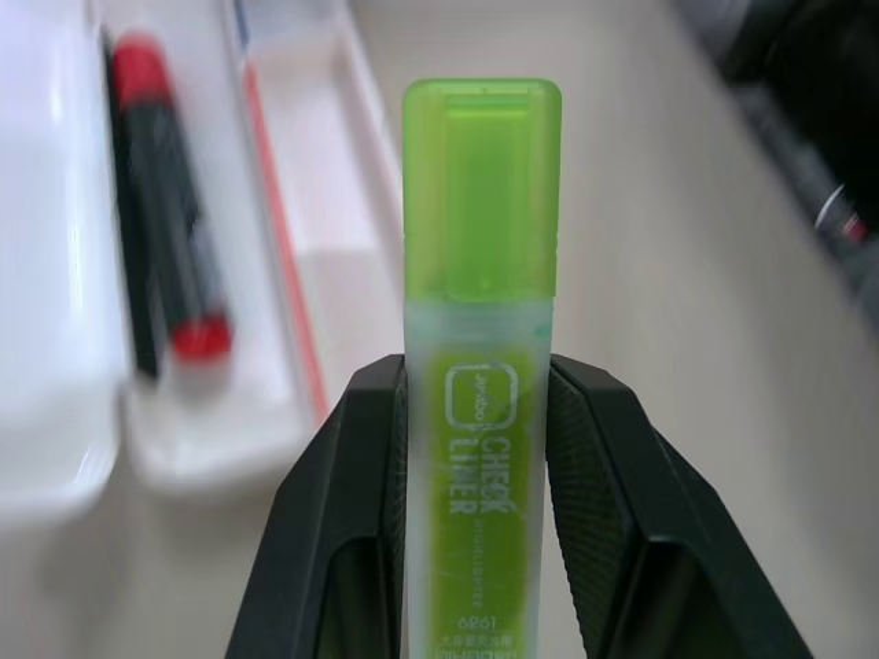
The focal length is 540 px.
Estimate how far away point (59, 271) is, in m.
0.144
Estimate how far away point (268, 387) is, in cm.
15.0
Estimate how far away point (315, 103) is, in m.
0.184
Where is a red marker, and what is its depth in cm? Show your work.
Position in the image: (179, 240)
Opposite edges: (137, 206), (194, 191)
Span in the image = sqrt((194 - 137)^2 + (206 - 191)^2) = 59 px
True span: about 1.7 cm
Distance = focal length * true span / span in the image = 540 * 1.7 / 59 = 15.6 cm
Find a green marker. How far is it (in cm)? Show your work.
Position in the image: (481, 137)
Opposite edges: (407, 369), (548, 369)
Span in the image = 548 - 407 = 141 px
True span: about 2.3 cm
Distance = focal length * true span / span in the image = 540 * 2.3 / 141 = 8.8 cm
